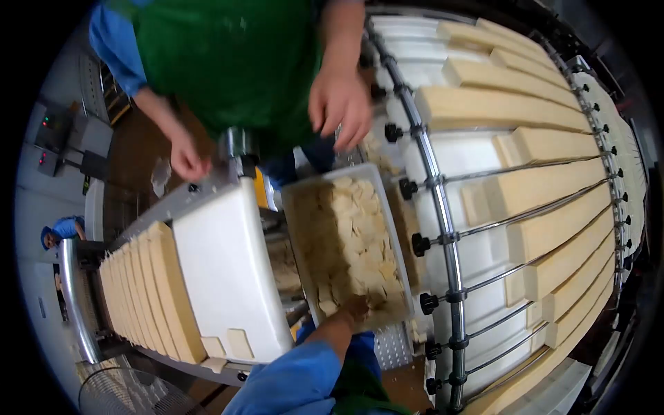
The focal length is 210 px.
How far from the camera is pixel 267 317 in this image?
1.260 feet

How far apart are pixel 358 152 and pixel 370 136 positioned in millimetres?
145

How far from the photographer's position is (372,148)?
1.291 m

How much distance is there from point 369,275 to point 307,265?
0.253 m

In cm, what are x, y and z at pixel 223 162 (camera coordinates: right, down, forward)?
(-26.3, -12.3, 42.3)

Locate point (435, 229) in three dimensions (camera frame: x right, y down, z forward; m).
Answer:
(0.157, 0.021, 0.319)

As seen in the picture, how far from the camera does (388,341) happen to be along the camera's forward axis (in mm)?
1154

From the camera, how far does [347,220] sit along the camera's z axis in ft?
2.762

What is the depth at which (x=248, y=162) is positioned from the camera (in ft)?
1.439

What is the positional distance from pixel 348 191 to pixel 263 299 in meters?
0.594

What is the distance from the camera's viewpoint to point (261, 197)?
1253 mm

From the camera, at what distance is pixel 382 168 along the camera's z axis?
1289mm

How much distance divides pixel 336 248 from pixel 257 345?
0.509 meters

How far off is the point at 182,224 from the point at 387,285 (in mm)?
760

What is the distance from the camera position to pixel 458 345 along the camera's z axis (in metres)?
0.267

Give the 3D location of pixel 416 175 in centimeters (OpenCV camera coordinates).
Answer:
(13.6, -7.1, 35.1)

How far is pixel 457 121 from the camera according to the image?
347mm

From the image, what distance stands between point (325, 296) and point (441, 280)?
0.584m
